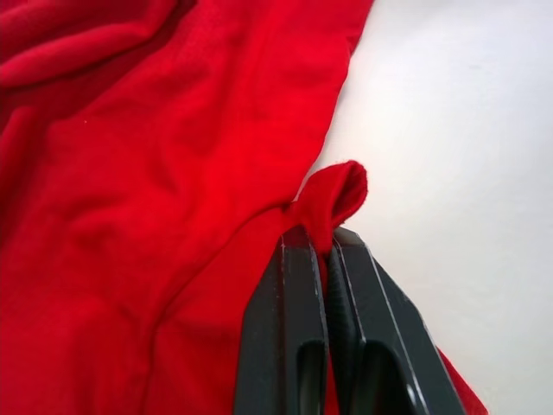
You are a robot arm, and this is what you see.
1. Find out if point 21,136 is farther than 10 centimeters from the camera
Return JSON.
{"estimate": true}
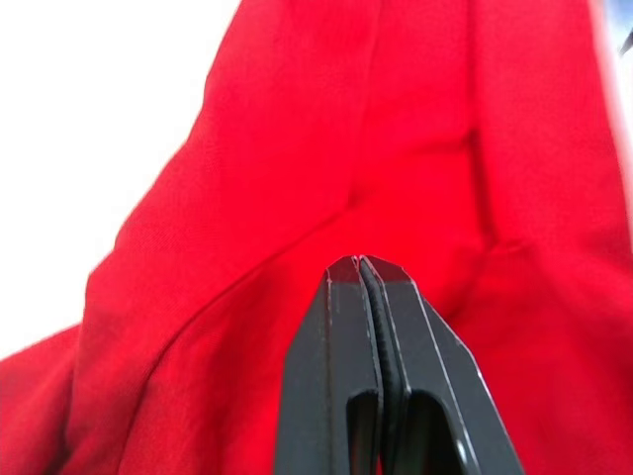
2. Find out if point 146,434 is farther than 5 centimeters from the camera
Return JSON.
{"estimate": true}
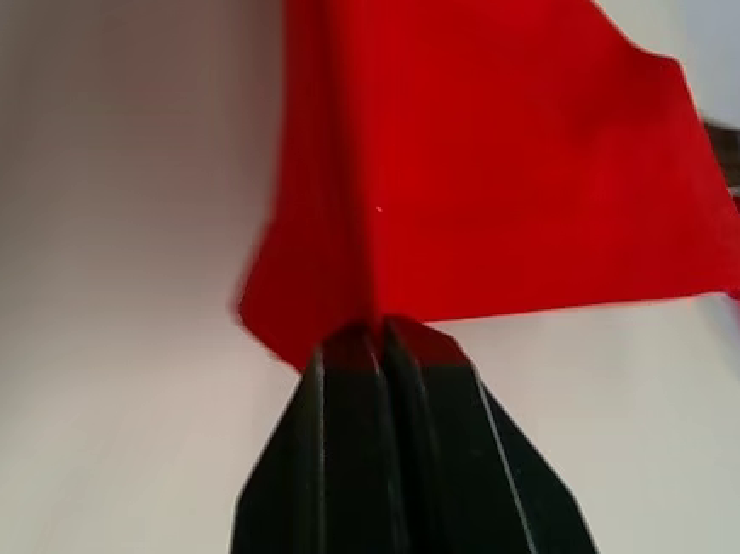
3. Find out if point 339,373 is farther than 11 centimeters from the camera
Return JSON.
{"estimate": false}
